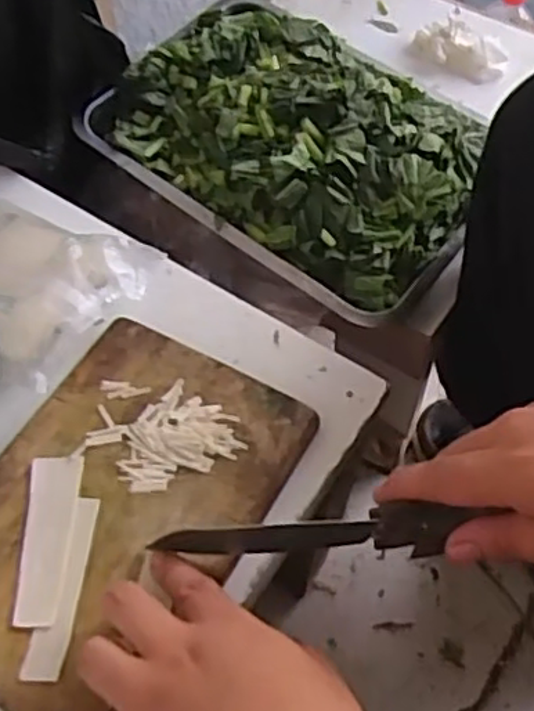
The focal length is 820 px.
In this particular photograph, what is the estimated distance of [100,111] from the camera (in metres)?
0.722

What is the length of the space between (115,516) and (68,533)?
27 millimetres

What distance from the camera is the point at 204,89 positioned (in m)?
0.690

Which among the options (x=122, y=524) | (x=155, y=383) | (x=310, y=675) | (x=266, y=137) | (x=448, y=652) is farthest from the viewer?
(x=448, y=652)

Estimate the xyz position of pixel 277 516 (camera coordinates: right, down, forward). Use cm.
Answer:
(0.6, 9.5, 49.8)

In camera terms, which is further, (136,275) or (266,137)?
(266,137)

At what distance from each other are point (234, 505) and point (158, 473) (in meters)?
0.049

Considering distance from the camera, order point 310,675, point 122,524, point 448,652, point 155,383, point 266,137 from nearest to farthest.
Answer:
point 310,675 < point 122,524 < point 155,383 < point 266,137 < point 448,652

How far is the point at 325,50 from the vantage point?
2.335 feet

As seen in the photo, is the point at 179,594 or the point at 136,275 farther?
the point at 136,275

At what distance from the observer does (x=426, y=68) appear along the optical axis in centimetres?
80.4

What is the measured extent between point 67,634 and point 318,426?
0.607 ft

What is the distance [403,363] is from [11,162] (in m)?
0.364

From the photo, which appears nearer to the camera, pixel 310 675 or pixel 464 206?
pixel 310 675

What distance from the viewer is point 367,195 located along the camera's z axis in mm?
645

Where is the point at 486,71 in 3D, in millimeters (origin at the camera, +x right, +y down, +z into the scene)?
(222, -288, 806)

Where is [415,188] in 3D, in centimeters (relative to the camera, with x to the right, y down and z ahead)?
(11.8, -13.3, 64.2)

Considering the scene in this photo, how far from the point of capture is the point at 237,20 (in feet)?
2.423

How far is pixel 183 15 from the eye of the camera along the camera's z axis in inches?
32.52

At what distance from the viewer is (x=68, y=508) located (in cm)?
47.1

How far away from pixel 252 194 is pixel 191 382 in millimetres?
199

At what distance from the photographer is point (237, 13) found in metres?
0.755

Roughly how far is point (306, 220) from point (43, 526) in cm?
31.1
